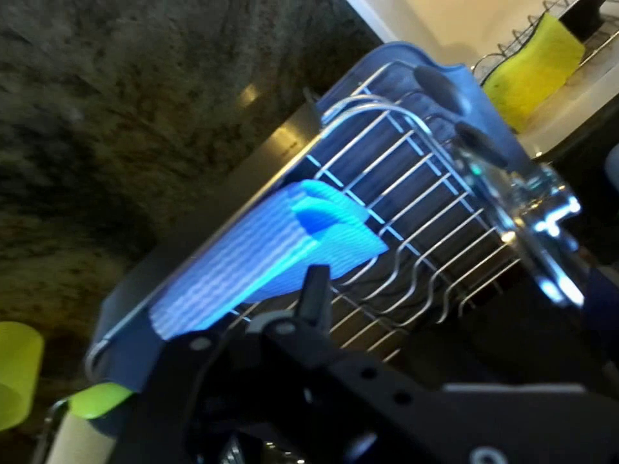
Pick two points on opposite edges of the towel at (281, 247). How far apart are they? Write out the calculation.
Real size ≈ 18.9 cm
Edge pixels: (150, 319), (360, 205)
Size in the image = √((360 - 150)² + (319 - 205)²) = 239 px
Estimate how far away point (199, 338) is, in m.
0.107
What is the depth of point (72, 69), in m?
0.372
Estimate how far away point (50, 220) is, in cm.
43.7
